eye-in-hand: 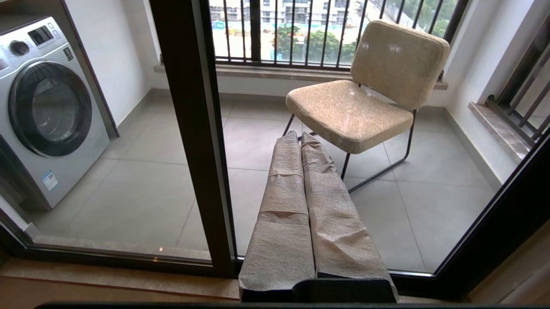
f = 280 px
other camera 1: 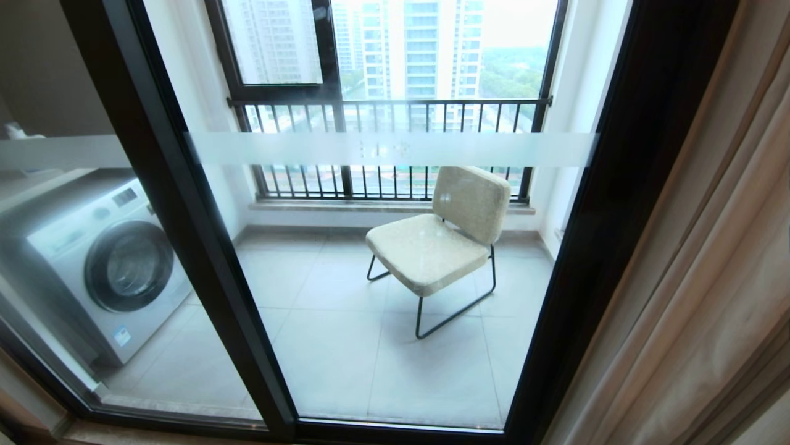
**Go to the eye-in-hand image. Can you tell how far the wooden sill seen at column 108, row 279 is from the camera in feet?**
about 3.9 ft

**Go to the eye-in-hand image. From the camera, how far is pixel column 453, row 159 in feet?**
about 5.5 ft

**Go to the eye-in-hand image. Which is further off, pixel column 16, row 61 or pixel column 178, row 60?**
pixel column 16, row 61

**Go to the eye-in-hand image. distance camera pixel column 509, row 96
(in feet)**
about 5.2 ft

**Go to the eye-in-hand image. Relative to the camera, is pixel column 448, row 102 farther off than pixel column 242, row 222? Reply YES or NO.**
YES

